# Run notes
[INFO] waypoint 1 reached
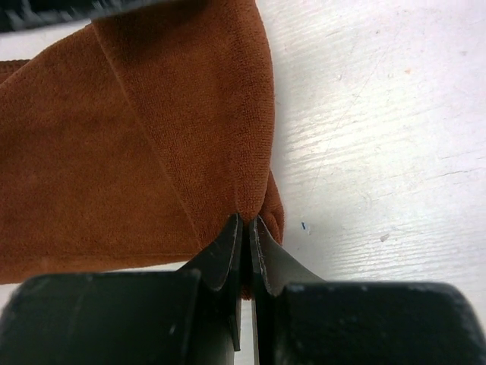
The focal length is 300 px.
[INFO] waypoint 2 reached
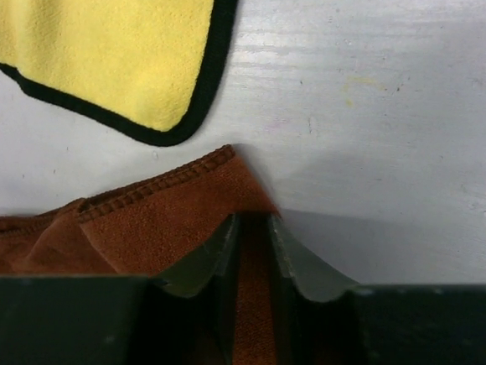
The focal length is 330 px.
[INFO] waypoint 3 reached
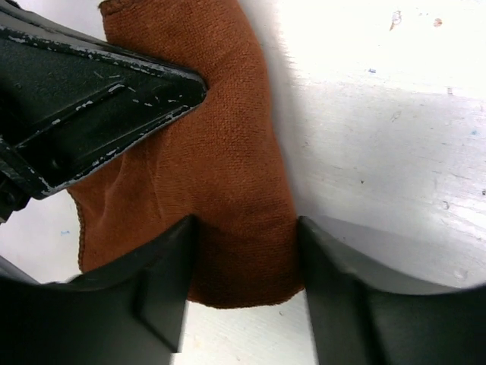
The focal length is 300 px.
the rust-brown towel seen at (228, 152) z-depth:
13.3 centimeters
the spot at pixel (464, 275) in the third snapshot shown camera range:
12.7 centimeters
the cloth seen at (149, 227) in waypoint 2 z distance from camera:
15.4 centimeters
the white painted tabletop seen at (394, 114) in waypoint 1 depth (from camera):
15.9 centimeters
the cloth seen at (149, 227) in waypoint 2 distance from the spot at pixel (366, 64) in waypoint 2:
11.4 centimeters
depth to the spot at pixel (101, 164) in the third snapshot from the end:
18.1 centimeters
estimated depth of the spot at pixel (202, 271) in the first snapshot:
8.0 centimeters
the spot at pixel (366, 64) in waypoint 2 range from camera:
11.3 centimeters
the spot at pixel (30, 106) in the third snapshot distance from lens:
11.5 centimeters
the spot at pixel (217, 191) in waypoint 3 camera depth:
13.5 centimeters
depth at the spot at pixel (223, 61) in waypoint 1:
15.1 centimeters
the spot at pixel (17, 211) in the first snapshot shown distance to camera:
19.6 centimeters
